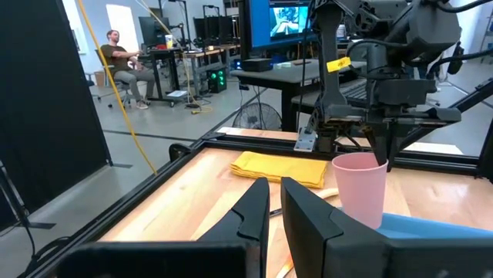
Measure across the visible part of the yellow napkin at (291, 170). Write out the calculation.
Real size: about 22.7 cm
Edge pixels: (232, 163), (324, 175)
Size in the image = sqrt((324 - 232)^2 + (175 - 163)^2) = 93 px
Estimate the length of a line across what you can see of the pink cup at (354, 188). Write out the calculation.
Real size: about 6.7 cm
Edge pixels: (338, 187), (384, 192)
Size in the image = sqrt((384 - 338)^2 + (192 - 187)^2) = 46 px
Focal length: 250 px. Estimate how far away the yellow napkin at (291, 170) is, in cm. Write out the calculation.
Distance from the camera = focal length * real size / size in the image = 250 * 22.7 / 93 = 61.0 cm
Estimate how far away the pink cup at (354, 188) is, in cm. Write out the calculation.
Distance from the camera = focal length * real size / size in the image = 250 * 6.7 / 46 = 36.4 cm
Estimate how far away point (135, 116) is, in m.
4.072
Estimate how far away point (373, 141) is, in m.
0.389
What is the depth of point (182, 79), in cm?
485.7
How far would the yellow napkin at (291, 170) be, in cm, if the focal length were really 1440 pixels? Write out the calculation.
Distance from the camera = focal length * real size / size in the image = 1440 * 22.7 / 93 = 351.5 cm
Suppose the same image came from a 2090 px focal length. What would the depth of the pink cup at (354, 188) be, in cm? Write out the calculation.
Distance from the camera = focal length * real size / size in the image = 2090 * 6.7 / 46 = 304.4 cm
